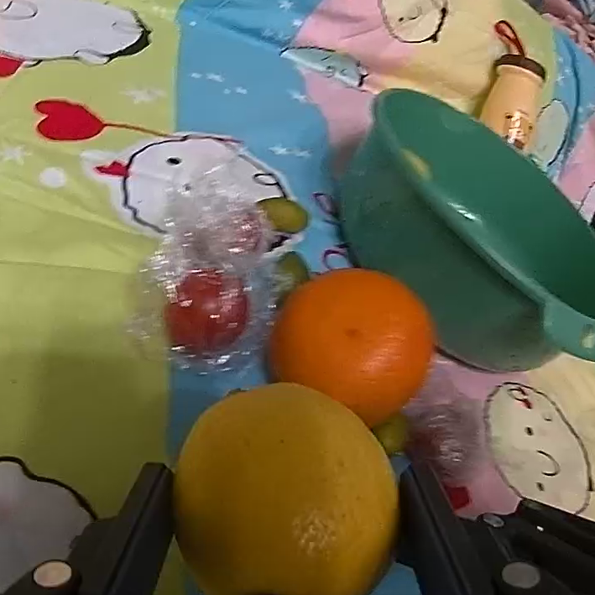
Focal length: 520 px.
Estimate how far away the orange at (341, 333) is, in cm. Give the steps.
True size ≈ 6.3 cm
Endpoints: (283, 304), (427, 377)
Size in pixels = √((427 − 283)² + (377 − 304)²) = 161 px
Distance = focal length × true size ÷ size in pixels = 520 × 6.3 ÷ 161 = 20.3 cm
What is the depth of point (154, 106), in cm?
28.5
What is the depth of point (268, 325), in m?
0.210
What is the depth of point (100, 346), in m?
0.180
